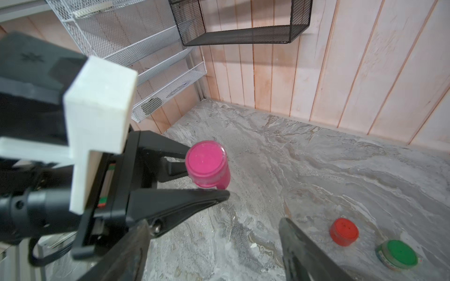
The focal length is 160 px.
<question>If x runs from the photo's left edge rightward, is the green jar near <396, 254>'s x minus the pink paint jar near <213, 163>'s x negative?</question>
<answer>No.</answer>
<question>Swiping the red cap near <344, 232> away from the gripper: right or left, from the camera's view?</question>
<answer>Right.</answer>
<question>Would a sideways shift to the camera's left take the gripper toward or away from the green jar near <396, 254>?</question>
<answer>Away from.</answer>
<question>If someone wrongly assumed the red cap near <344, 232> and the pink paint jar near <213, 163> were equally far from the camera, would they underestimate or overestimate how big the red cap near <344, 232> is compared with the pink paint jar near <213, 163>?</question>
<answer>Underestimate.</answer>
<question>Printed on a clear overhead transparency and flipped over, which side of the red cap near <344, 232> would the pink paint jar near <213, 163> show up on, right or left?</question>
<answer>Right.</answer>
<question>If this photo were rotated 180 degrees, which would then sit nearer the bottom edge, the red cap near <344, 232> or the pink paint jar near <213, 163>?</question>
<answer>The pink paint jar.</answer>
